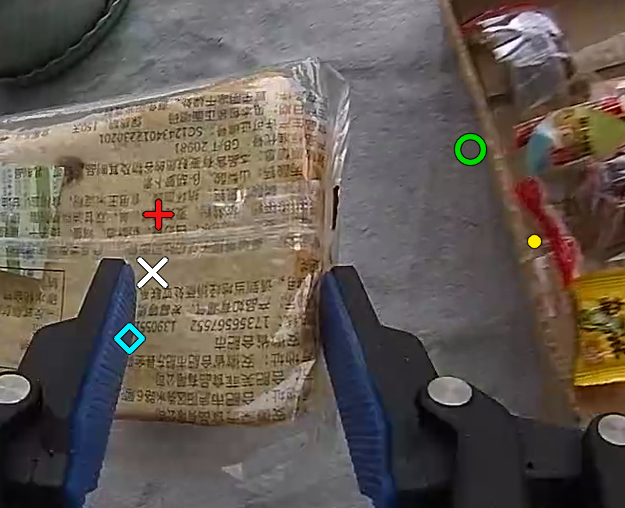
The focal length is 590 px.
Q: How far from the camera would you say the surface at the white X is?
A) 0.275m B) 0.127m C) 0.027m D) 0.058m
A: B
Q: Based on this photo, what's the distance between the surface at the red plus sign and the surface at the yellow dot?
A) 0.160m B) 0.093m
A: A
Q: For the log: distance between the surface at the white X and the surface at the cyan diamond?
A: 0.021m.
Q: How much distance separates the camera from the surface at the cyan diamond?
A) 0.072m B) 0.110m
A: B
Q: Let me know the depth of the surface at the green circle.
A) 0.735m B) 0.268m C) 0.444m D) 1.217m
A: B
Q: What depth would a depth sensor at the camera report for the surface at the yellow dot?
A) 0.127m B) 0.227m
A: B
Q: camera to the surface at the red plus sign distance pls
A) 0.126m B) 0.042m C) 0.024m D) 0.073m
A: A
